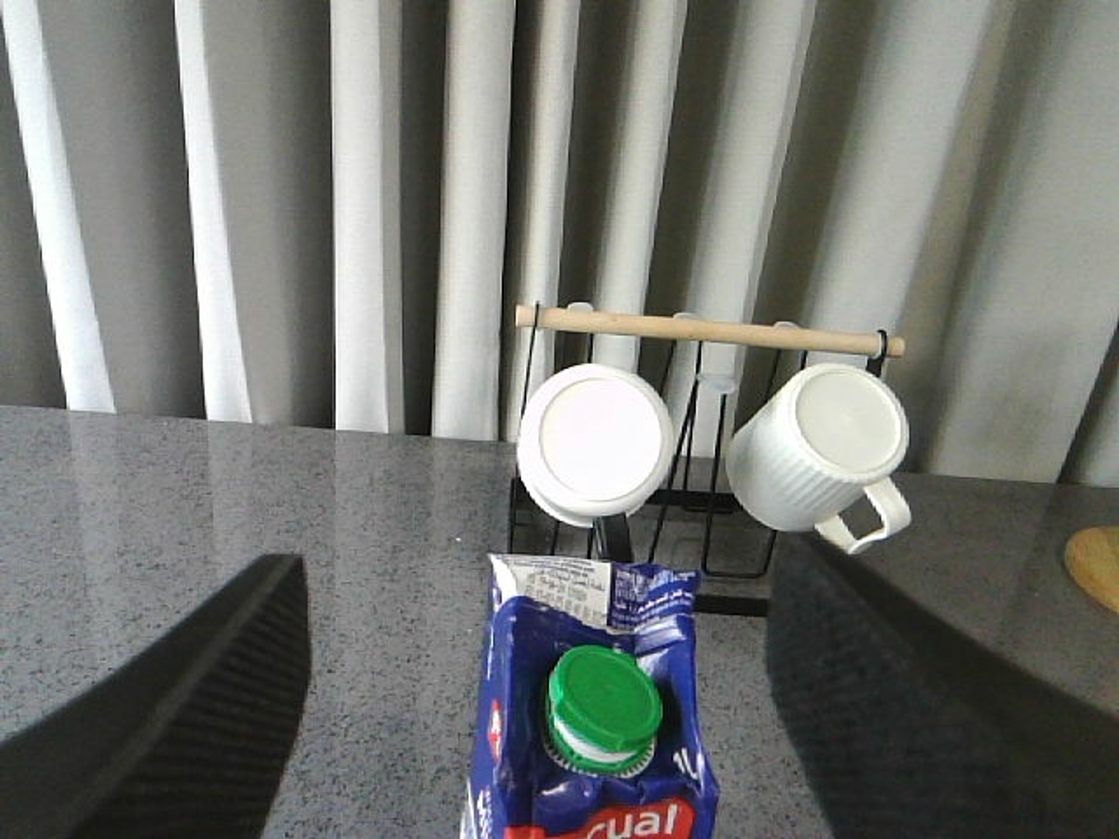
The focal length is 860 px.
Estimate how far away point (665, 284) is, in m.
0.709
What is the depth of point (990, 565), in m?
0.644
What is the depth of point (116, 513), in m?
0.596
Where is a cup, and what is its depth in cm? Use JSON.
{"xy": [826, 444], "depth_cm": 48.4}
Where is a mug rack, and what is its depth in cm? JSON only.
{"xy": [607, 540], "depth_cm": 48.7}
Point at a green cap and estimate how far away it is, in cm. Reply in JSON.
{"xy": [604, 703], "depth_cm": 22.1}
